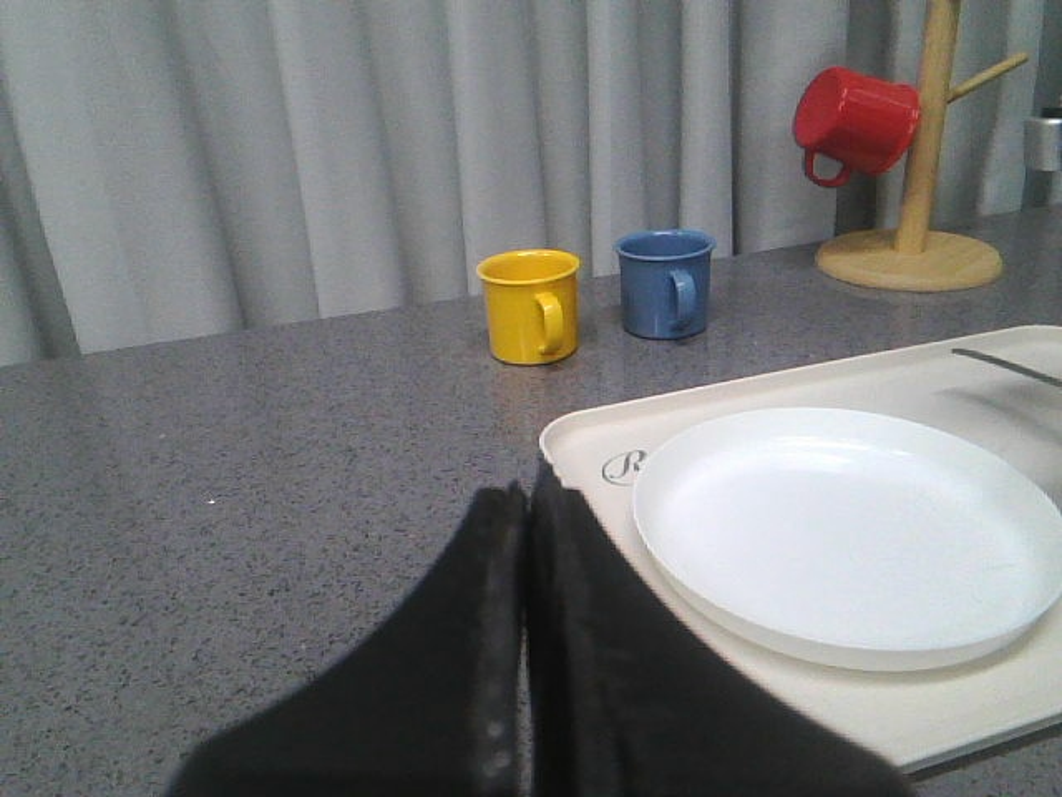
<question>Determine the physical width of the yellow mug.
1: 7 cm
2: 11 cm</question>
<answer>1</answer>
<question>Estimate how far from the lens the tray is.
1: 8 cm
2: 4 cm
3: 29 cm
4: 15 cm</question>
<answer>3</answer>
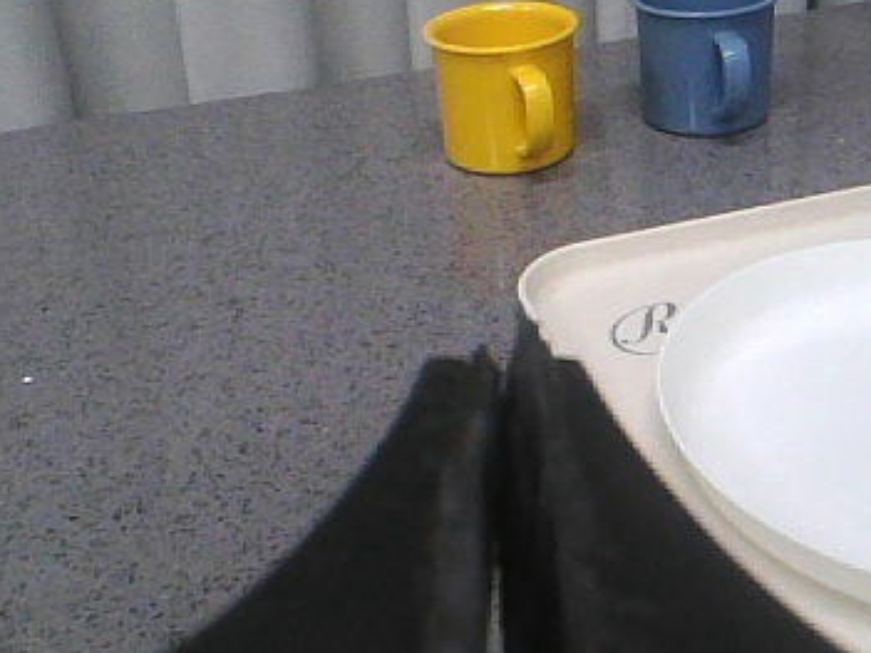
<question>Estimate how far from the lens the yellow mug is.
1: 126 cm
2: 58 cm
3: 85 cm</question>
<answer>2</answer>
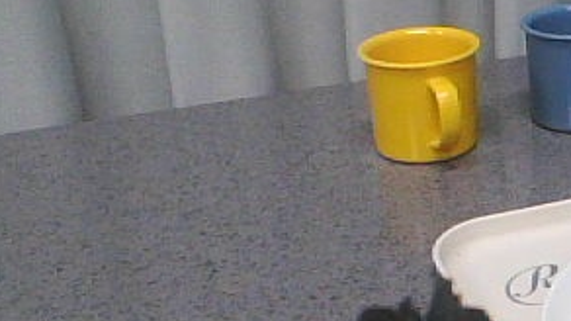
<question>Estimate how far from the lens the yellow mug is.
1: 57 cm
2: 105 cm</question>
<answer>1</answer>
